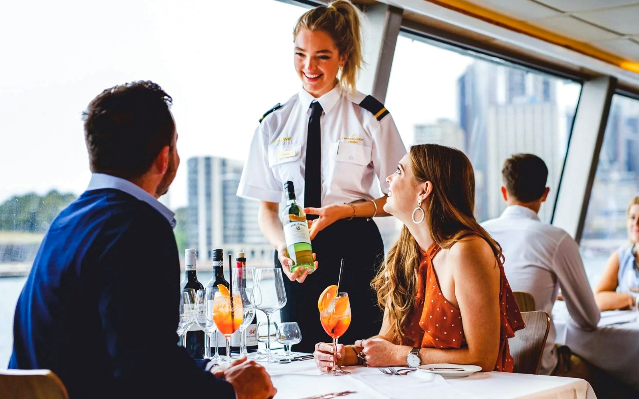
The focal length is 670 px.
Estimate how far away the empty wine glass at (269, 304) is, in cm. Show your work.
Edges: (262, 268), (273, 361)
Real span: about 28.0 cm
Span in pixels = sqrt((273 - 262)^2 + (361 - 268)^2) = 94 px
Depth = focal length * real span / span in pixels = 670 * 28.0 / 94 = 199.6 cm
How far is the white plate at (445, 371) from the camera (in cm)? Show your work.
Edges: (417, 369), (481, 369)
Real span: about 16.6 cm
Span in pixels = 481 - 417 = 64 px
Depth = focal length * real span / span in pixels = 670 * 16.6 / 64 = 173.8 cm
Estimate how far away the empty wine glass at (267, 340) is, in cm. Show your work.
Edges: (267, 322), (266, 362)
Real span: about 13.3 cm
Span in pixels = sqrt((267 - 266)^2 + (362 - 322)^2) = 40 px
Depth = focal length * real span / span in pixels = 670 * 13.3 / 40 = 222.8 cm
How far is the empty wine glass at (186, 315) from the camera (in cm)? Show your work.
Edges: (189, 290), (183, 346)
Real span: about 15.7 cm
Span in pixels = sqrt((189 - 183)^2 + (346 - 290)^2) = 56 px
Depth = focal length * real span / span in pixels = 670 * 15.7 / 56 = 187.8 cm
